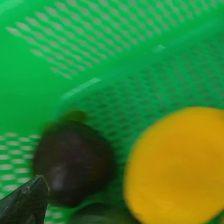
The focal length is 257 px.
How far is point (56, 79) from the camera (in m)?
0.211
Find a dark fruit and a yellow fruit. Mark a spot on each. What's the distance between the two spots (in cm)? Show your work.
Dark fruit: at (72, 162), depth ≈ 15.9 cm
Yellow fruit: at (188, 165), depth ≈ 14.2 cm
Difference across the image ≈ 6.8 cm
Depth difference = 15.9 - 14.2 = 1.7 cm
Total distance = √(difference across the image² + depth difference²) = √(6.8² + 1.7²) = 7.0 cm
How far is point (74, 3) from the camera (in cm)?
16.7
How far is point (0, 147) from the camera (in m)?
0.174
